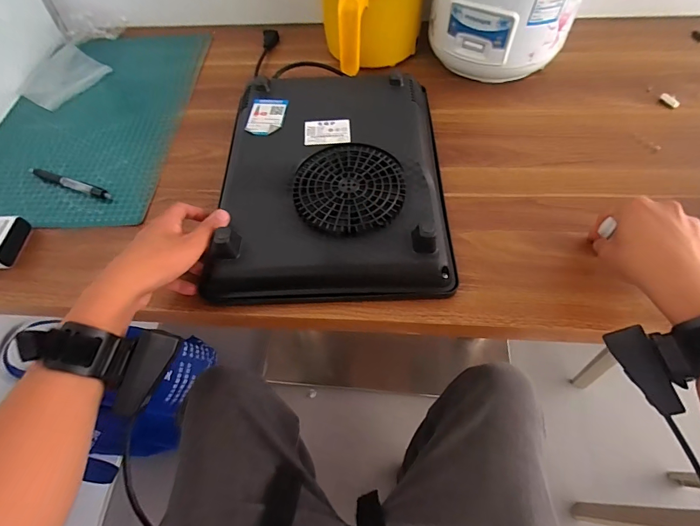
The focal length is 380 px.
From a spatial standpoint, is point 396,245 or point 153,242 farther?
point 396,245

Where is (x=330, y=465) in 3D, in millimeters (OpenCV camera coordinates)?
(-52, 536, 1003)

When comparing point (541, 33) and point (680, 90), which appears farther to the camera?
point (680, 90)

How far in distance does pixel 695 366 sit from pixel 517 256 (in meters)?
0.184

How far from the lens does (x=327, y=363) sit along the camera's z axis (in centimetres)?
128.2

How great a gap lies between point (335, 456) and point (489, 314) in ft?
2.614

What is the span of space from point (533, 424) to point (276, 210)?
1.352 ft

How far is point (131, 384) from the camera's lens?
0.311 metres

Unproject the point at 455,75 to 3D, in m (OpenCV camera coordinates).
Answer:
(0.175, -0.309, 0.625)

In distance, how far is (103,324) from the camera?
0.979ft

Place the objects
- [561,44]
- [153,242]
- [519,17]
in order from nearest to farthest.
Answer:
1. [153,242]
2. [519,17]
3. [561,44]

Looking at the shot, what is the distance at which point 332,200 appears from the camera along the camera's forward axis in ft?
1.346

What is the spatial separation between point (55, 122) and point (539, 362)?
1.274 m

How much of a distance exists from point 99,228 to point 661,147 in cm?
74.6

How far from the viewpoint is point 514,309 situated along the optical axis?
39.2 cm

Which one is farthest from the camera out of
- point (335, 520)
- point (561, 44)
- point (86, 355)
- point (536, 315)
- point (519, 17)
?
point (561, 44)

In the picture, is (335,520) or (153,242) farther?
(335,520)

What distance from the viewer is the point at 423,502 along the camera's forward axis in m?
0.440

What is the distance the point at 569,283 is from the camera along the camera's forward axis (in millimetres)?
410

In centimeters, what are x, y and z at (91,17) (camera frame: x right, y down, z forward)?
(-47.6, -45.2, 69.5)

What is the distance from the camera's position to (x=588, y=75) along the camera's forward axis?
0.598 metres

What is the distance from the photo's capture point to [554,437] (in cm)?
102.8

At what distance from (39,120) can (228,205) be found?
1.391 feet
